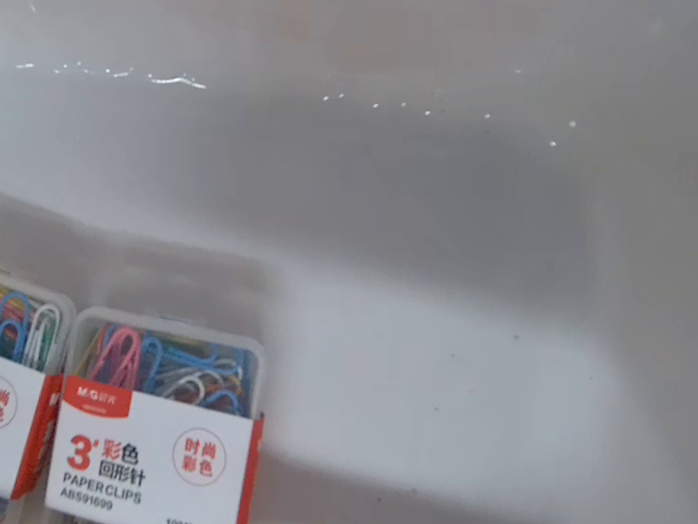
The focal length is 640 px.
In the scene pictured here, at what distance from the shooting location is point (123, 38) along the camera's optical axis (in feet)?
0.549

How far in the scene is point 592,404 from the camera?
195 mm

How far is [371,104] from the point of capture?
19.1 cm

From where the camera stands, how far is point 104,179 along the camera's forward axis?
183 millimetres

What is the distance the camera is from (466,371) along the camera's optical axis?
19.3 cm

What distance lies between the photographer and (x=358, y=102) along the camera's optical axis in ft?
0.624

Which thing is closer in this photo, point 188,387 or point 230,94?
point 188,387

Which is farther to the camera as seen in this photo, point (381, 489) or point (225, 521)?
point (381, 489)

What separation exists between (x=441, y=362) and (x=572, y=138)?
0.064m

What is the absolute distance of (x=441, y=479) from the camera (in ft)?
0.627

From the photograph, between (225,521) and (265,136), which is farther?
(265,136)

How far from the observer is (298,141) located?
191mm

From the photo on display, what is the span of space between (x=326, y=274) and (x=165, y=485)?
0.071 metres

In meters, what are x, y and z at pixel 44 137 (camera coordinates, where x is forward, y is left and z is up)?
(0.181, 0.092, 0.036)

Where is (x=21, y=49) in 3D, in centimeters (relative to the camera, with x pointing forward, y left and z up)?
(17.2, 9.5, 6.0)

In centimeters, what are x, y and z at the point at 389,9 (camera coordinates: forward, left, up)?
(15.6, -0.7, 5.3)

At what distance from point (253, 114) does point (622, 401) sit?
0.119 m

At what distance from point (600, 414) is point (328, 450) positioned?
6.9 cm

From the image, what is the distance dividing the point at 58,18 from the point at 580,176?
144 millimetres

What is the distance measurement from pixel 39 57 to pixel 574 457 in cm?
18.0

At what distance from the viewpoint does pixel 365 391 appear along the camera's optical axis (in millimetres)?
190
